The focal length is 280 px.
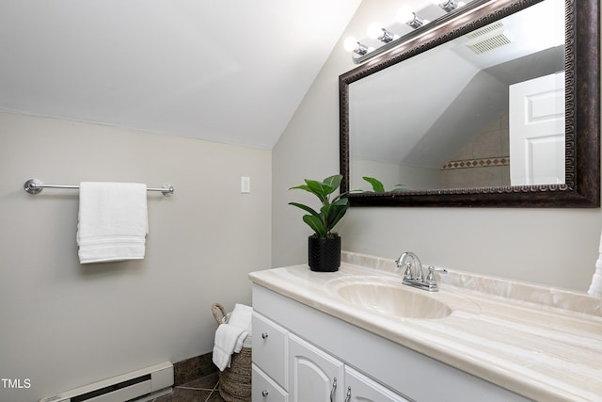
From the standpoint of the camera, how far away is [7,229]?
128cm

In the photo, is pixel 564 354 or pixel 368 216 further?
pixel 368 216

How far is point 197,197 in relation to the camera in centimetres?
182

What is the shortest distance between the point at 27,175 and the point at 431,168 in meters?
1.83

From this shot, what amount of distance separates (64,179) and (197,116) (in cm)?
75

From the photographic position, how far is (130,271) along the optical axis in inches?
62.5

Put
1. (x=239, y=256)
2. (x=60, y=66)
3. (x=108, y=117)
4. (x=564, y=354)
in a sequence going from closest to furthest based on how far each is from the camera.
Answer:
(x=564, y=354), (x=60, y=66), (x=108, y=117), (x=239, y=256)

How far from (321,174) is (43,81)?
1.41 m

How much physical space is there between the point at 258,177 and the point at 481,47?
149 centimetres

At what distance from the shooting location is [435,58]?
1189 mm

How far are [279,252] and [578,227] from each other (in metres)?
1.59

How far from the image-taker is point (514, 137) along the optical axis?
37.5 inches

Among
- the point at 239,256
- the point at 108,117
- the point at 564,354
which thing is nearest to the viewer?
the point at 564,354

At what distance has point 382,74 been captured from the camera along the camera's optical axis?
54.7 inches

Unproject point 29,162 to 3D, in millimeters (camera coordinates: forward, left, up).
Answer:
(1336, 1277, 181)

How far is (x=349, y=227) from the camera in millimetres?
1543

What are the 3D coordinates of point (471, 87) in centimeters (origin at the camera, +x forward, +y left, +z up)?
(108, -65, 43)

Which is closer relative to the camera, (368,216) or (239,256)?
(368,216)

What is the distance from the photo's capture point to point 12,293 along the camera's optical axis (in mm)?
1293

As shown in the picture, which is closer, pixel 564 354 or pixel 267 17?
pixel 564 354

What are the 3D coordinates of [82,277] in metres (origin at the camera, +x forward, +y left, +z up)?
(1.45, 1.12, -0.39)

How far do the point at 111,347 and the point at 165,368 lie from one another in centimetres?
31

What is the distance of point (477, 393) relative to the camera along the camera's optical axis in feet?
1.90
